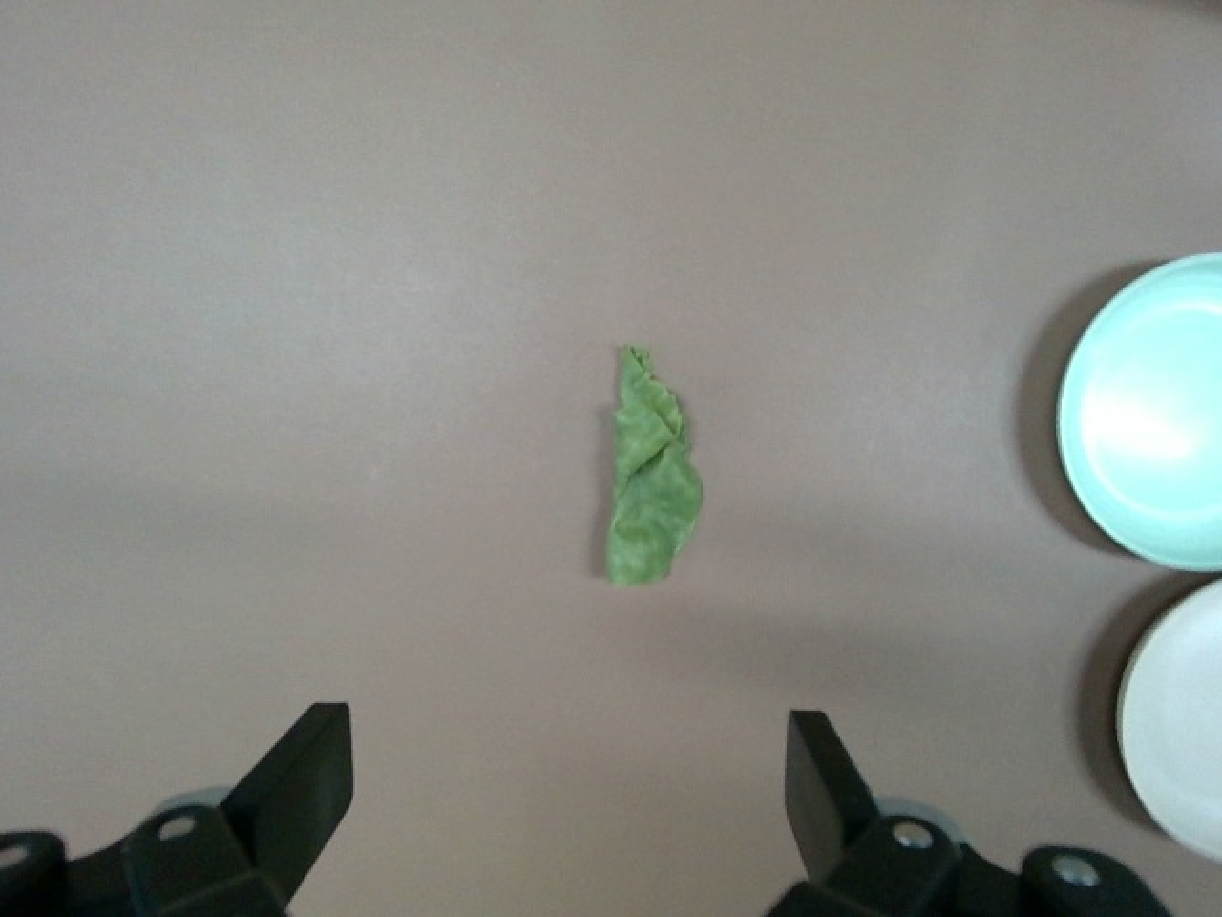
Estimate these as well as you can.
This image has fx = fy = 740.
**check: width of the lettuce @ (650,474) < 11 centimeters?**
Yes

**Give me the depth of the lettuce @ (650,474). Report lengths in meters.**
0.473 meters

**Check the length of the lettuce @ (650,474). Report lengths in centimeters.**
12.7 centimeters

